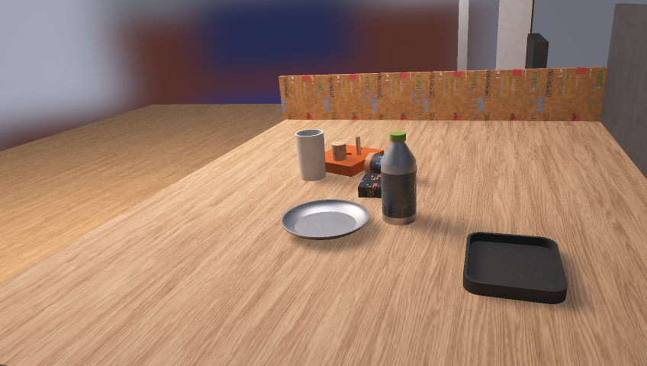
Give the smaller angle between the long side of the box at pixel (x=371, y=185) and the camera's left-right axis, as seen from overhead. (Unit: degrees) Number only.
74
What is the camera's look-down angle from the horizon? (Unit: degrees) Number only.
21
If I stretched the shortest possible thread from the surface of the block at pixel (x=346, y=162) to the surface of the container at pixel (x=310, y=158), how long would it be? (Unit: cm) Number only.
1.0
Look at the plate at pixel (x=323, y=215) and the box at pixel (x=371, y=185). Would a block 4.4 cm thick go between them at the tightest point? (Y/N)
Y
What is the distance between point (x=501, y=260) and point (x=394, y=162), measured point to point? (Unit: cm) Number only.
24.7
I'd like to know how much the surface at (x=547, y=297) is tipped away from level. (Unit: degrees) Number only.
90
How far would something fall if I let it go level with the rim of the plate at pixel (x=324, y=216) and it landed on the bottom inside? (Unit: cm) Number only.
1.7
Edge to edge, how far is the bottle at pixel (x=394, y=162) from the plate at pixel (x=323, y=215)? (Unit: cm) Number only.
2.8
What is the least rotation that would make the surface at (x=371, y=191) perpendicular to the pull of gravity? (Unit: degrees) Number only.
89
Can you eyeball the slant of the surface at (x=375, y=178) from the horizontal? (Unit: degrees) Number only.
0
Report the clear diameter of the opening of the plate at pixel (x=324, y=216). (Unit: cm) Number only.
16.3
